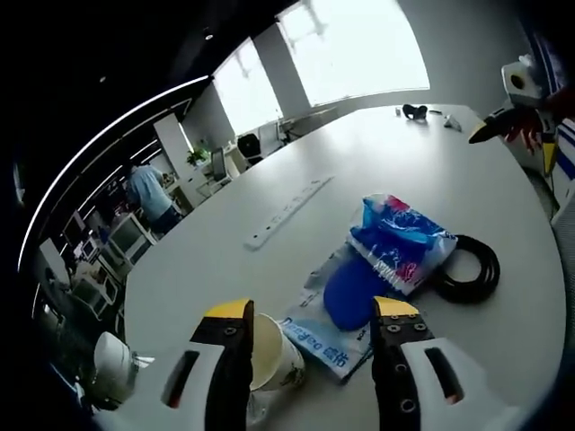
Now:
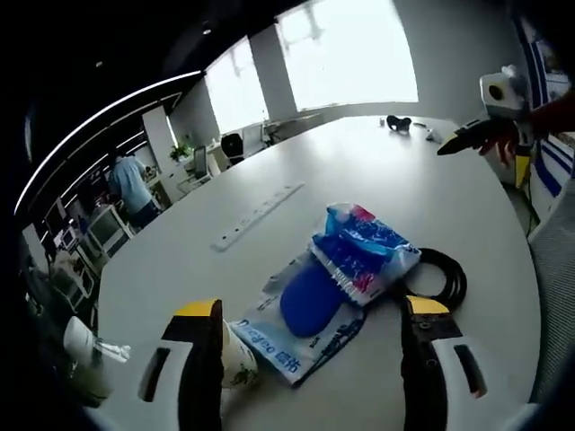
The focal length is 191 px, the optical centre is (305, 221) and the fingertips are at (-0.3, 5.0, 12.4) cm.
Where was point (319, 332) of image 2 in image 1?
[365, 324]
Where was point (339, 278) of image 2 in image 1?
[380, 269]
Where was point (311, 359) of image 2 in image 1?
[359, 352]
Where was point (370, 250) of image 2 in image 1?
[411, 239]
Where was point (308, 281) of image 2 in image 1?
[349, 274]
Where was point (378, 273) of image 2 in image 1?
[421, 261]
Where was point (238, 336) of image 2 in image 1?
[285, 335]
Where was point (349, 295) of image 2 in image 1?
[392, 285]
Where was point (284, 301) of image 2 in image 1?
[327, 296]
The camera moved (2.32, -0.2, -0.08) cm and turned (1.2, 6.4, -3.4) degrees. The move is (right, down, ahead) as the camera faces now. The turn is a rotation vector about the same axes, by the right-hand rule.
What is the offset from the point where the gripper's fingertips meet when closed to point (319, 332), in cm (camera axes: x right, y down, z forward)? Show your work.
Same point in image 1: (365, 324)
Lens distortion: too large to triangulate
Depth ~ 18.6 cm
Right of the camera ~ 1.5 cm
Down from the camera ~ 12.4 cm
Offset = (right, down, depth) - fingertips = (1.5, 12.4, 18.6) - (-0.3, 5.0, 12.4) = (1.8, 7.4, 6.2) cm
Is that point where the fingertips would close? no
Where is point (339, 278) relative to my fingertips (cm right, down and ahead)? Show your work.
Same point in image 1: (380, 269)
Lens distortion: too large to triangulate
Depth ~ 22.5 cm
Right of the camera ~ 4.1 cm
Down from the camera ~ 7.1 cm
Offset = (right, down, depth) - fingertips = (4.1, 7.1, 22.5) - (-0.3, 5.0, 12.4) = (4.4, 2.1, 10.1) cm
Is that point where the fingertips would close? no
